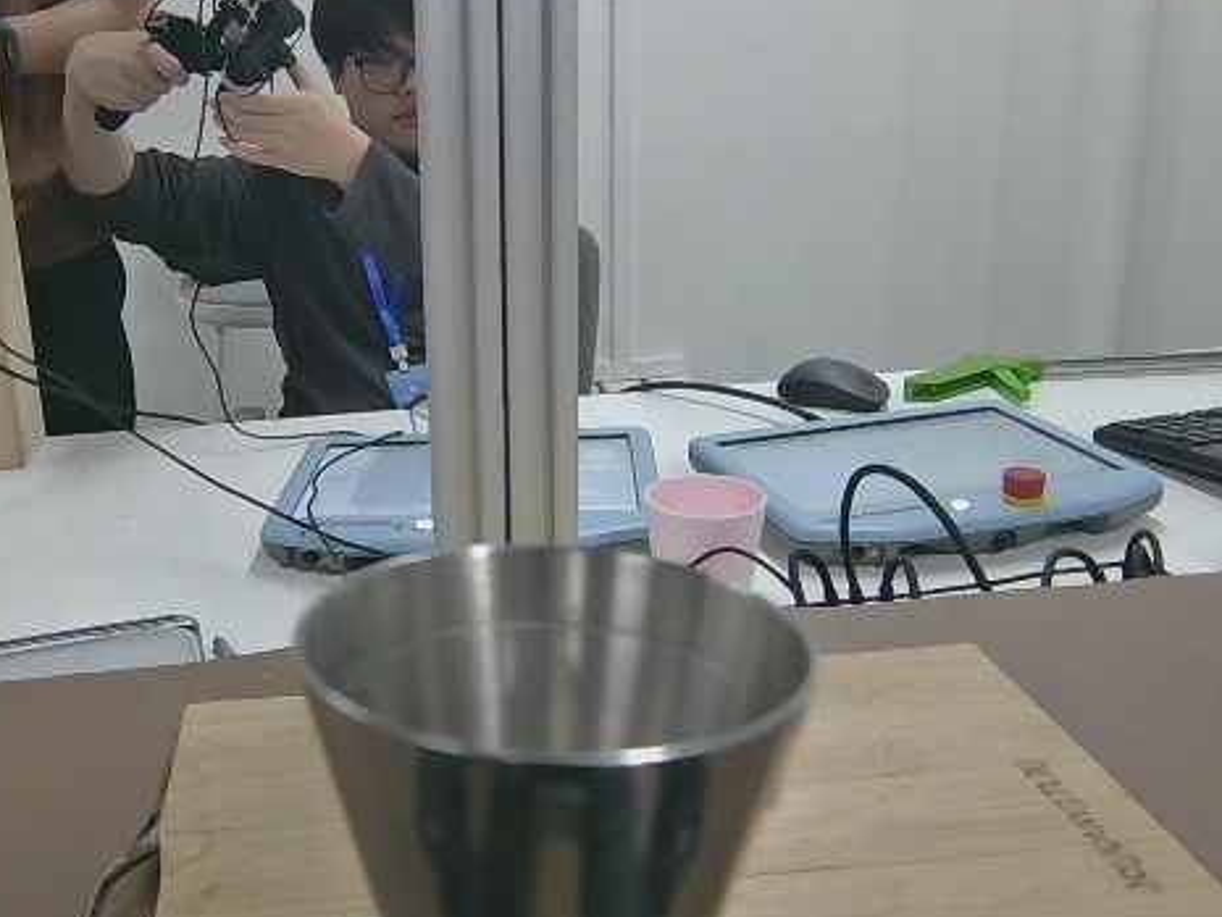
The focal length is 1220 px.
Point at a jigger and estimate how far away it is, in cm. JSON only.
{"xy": [555, 723], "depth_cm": 17.2}
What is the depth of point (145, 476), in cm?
110.5
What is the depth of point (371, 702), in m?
0.164
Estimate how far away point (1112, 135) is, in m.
2.194
